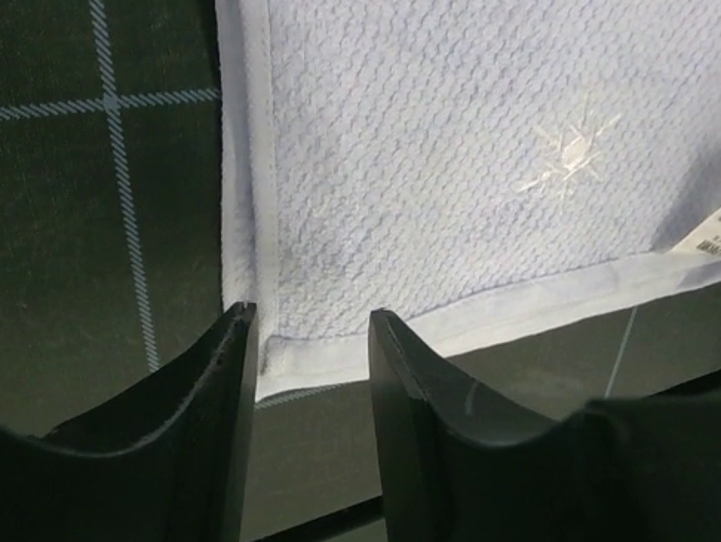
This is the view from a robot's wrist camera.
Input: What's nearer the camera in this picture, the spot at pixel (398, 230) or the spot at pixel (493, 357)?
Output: the spot at pixel (398, 230)
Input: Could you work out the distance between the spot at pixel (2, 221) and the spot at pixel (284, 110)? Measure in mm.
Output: 76mm
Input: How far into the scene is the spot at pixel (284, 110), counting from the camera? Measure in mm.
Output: 154mm
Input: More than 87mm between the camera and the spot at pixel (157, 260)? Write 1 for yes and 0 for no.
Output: 1
